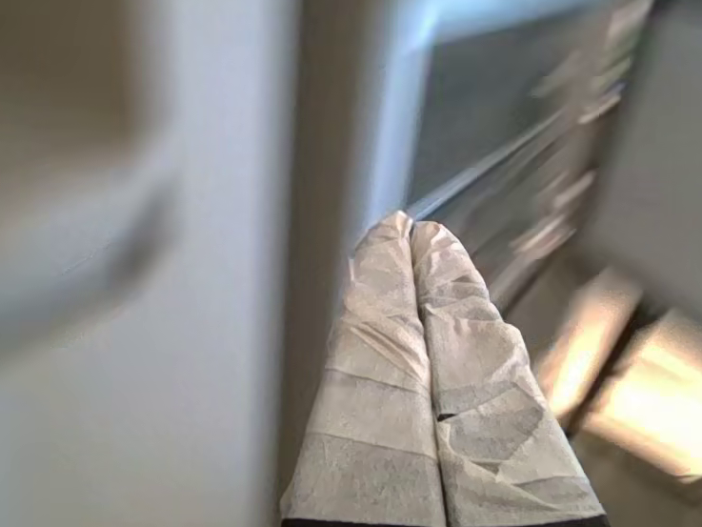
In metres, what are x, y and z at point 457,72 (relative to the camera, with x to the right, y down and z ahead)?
(0.066, -0.120, 0.393)

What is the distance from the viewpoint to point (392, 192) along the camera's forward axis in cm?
38.5

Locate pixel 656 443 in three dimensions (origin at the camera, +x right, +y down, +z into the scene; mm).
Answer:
(790, 467, 1593)

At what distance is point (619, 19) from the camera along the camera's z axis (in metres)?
0.662

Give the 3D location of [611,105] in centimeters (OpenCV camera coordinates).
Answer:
(29.2, -17.8, 70.0)

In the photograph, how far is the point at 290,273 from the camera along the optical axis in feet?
1.091

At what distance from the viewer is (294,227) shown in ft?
1.047

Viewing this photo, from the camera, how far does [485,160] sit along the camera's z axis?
0.502m

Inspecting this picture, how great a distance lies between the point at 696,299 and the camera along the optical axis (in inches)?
29.46

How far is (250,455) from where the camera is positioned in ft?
1.179

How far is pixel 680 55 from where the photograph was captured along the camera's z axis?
641 mm

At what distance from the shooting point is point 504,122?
19.99 inches

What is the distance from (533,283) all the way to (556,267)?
5.6cm
